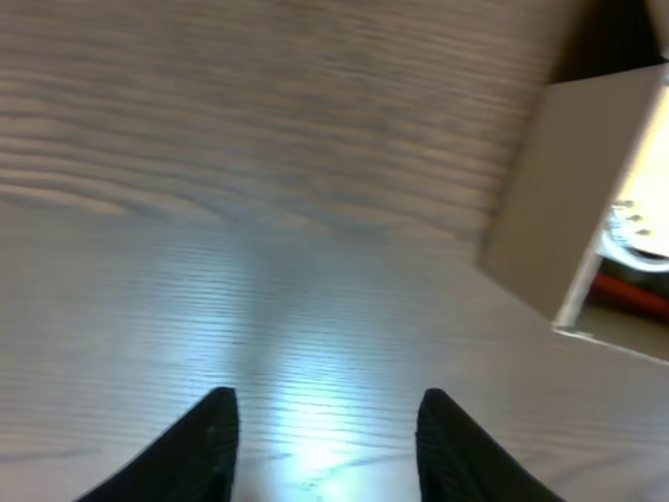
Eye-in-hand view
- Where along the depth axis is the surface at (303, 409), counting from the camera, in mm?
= 347
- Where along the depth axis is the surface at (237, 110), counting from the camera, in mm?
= 286
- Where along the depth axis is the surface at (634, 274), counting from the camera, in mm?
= 337
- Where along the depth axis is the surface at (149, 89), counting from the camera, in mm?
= 276
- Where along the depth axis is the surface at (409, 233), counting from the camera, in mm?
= 321
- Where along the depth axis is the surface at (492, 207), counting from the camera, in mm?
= 324
